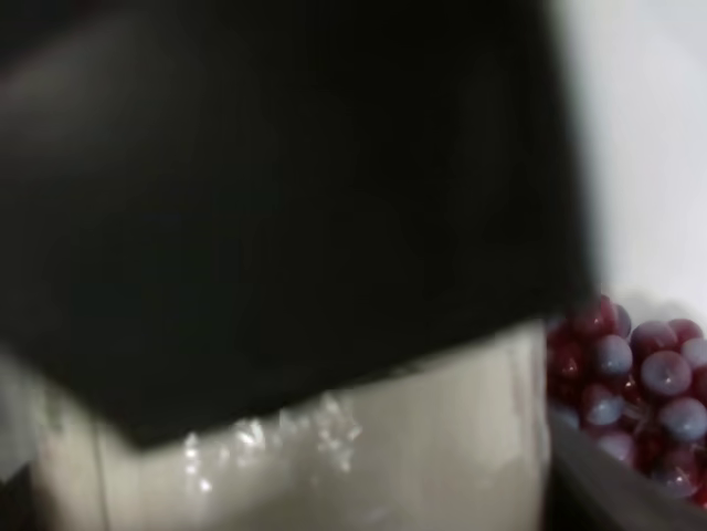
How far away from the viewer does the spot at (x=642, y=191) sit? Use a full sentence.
The range from the camera to the spot at (x=642, y=191) is 33.9 cm.

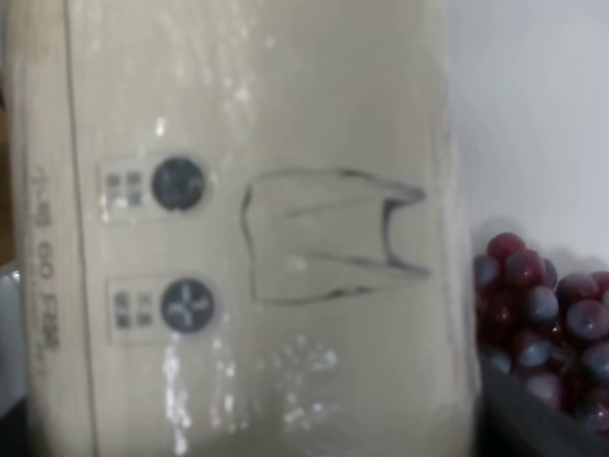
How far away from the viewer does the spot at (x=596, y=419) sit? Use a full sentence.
The range from the camera to the spot at (x=596, y=419) is 26.6 cm.

